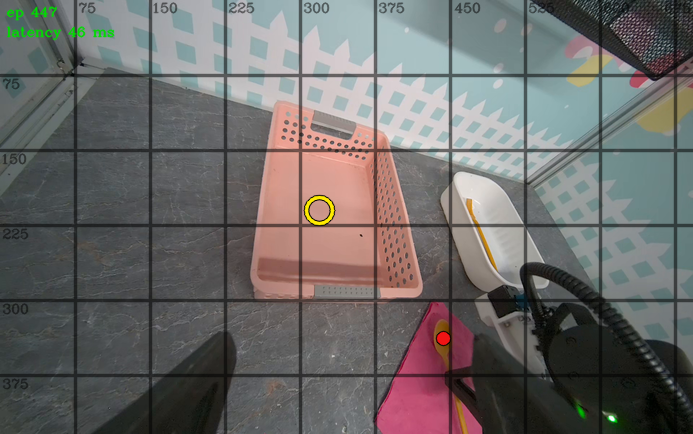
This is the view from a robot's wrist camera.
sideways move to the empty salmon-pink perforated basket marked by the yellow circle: Left by 4.9 cm.
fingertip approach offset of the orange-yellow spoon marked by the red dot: 18.5 cm.
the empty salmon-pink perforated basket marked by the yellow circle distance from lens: 41.3 cm.
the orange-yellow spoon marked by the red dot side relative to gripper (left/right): Right.
